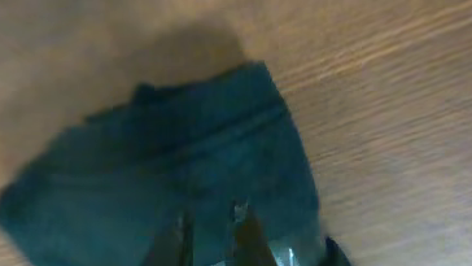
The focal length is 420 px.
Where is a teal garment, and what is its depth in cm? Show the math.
Pixel: (193, 148)
Opposite edges: (12, 239), (294, 128)
Size in pixels = √((294 − 12)² + (239 − 128)²) = 303 px
Actual size ≈ 14.6 cm
Distance = focal length × actual size ÷ size in pixels = 420 × 14.6 ÷ 303 = 20.2 cm
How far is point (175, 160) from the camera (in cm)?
18.8
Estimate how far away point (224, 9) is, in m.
0.19
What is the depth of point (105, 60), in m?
0.20
